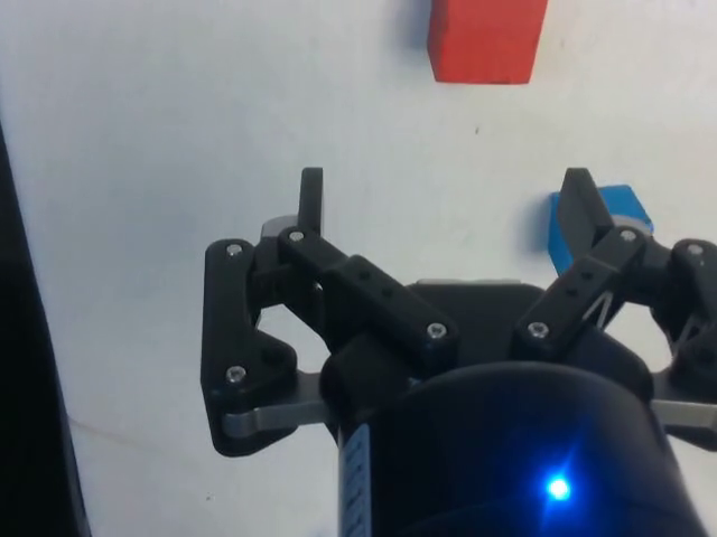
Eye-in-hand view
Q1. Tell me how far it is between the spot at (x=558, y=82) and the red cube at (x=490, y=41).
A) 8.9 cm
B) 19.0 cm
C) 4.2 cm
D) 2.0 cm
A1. A

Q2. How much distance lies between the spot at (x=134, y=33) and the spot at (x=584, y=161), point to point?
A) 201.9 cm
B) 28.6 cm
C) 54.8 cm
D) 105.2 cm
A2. B

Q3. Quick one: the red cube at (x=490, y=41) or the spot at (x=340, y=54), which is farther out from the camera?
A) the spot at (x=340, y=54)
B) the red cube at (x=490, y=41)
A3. A

